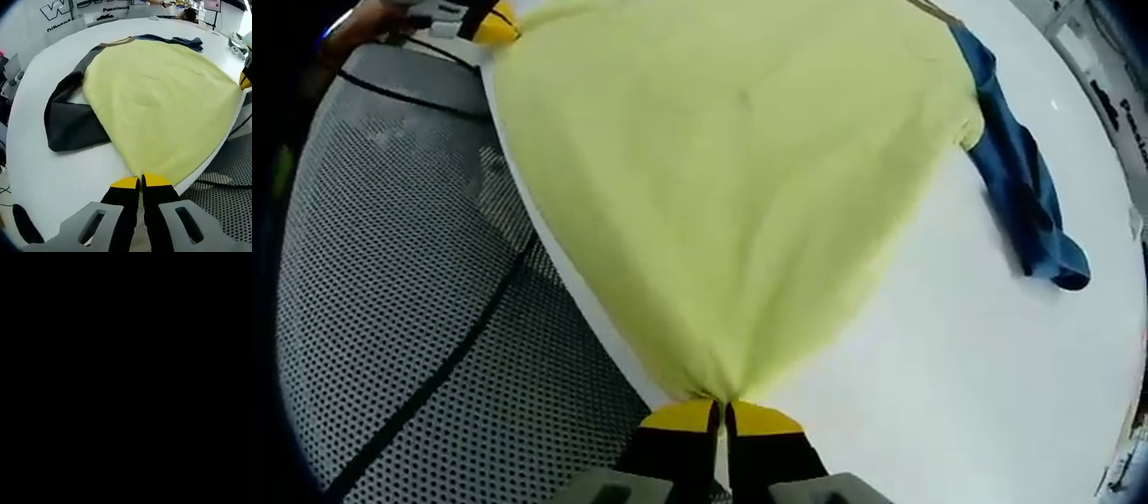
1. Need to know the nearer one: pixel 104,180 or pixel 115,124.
Of pixel 104,180 and pixel 115,124, nearest the camera position is pixel 104,180.
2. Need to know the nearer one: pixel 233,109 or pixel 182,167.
Of pixel 233,109 and pixel 182,167, nearest the camera position is pixel 182,167.
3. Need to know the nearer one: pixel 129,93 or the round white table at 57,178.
Of pixel 129,93 and the round white table at 57,178, nearest the camera position is the round white table at 57,178.
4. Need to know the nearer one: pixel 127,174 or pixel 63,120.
Of pixel 127,174 and pixel 63,120, nearest the camera position is pixel 127,174.
